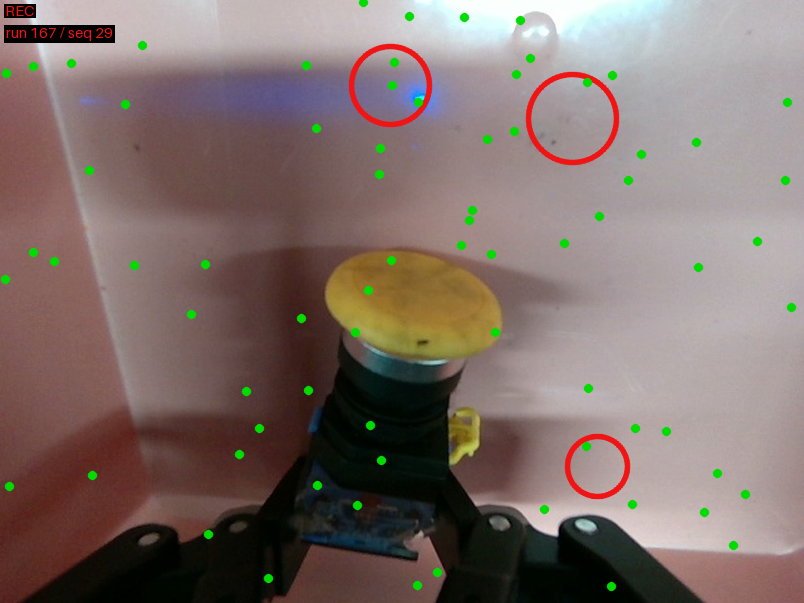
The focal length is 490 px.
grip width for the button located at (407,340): 0.04 m
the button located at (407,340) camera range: 0.10 m
